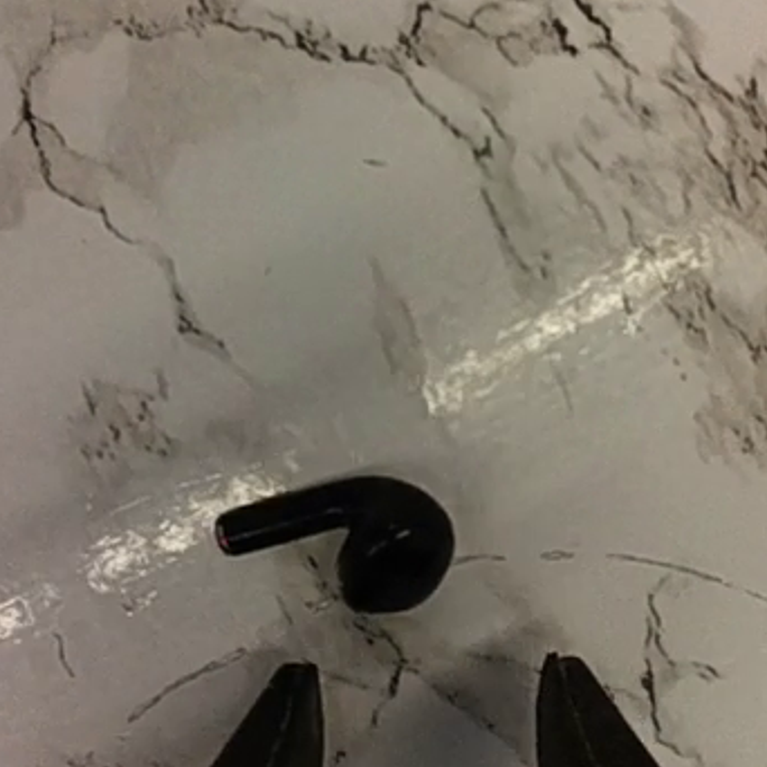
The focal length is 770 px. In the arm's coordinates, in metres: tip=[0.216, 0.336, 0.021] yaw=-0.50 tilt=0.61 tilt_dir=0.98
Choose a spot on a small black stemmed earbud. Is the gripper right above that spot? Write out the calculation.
Small black stemmed earbud: pixel (395, 552)
Spot straight below the gripper: (428, 675)
Offset right in the image ≈ -0.004 m
Offset up in the image ≈ 0.020 m
Image right, in the arm's axes = (cos(yaw), sin(yaw)) = (cos(-0.50), sin(-0.50)) = (0.878, -0.479)
Image up, in the arm's axes = (-sin(yaw), cos(yaw)) = (0.479, 0.878)
Move = offset right · image right + offset up · image up = -0.004 · (0.878, -0.479) + 0.020 · (0.479, 0.878) = (0.006, 0.019) m
Goal = tip + move = (0.216, 0.336) + (0.006, 0.019) = (0.222, 0.355) m
Distance to move = √(0.006² + 0.019²) = 0.01992 m
Lined up (within 0.02 m)? 0.01992 < 0.02, so yes
